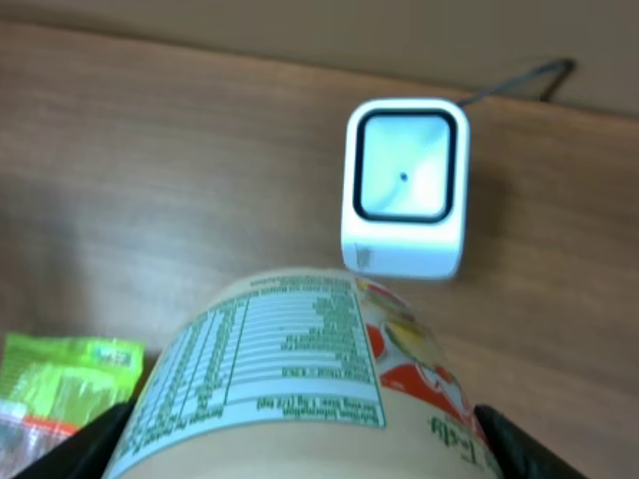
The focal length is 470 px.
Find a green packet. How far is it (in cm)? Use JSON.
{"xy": [68, 377], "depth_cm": 39.1}
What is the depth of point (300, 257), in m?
0.42
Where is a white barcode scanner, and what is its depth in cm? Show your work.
Position in the image: (407, 134)
Endpoints: (400, 275), (410, 98)
Size in the image = √((410 − 400)² + (275 − 98)²) = 177 px
Actual size ≈ 13.7 cm
Depth = focal length × actual size ÷ size in the image = 470 × 13.7 ÷ 177 = 36.4 cm
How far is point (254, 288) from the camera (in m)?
0.09
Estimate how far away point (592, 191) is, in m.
0.39
